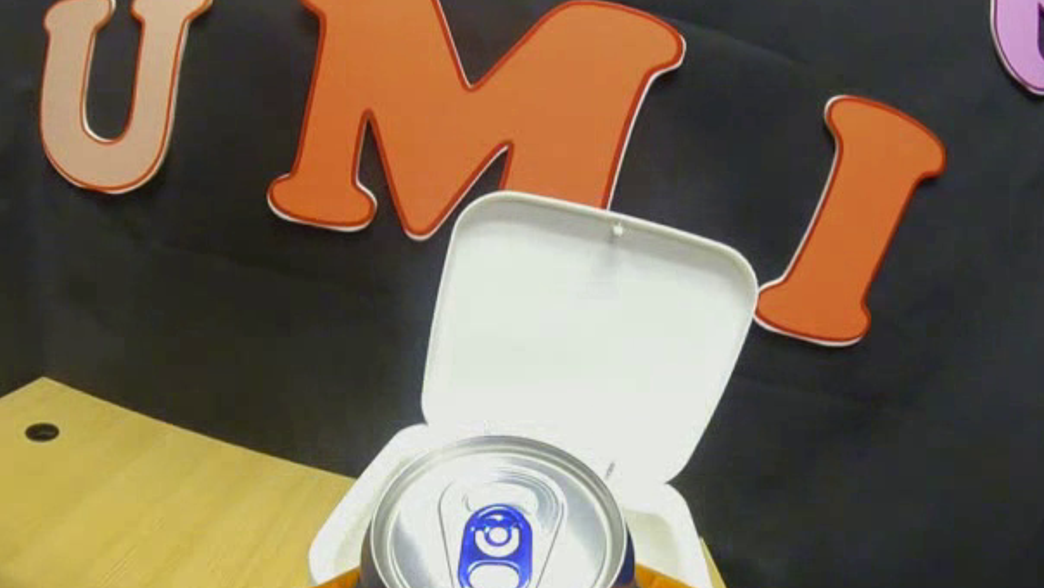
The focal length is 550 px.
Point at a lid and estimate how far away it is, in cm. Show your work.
Location: (595, 303)
Edges: (439, 290), (725, 381)
Apparent size = sqrt((725 - 439)^2 + (381 - 290)^2) = 300 px
Actual size ≈ 19.0 cm
Distance = focal length * actual size / apparent size = 550 * 19.0 / 300 = 34.8 cm
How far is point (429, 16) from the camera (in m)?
0.416
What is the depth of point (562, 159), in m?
0.470
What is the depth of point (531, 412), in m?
0.360
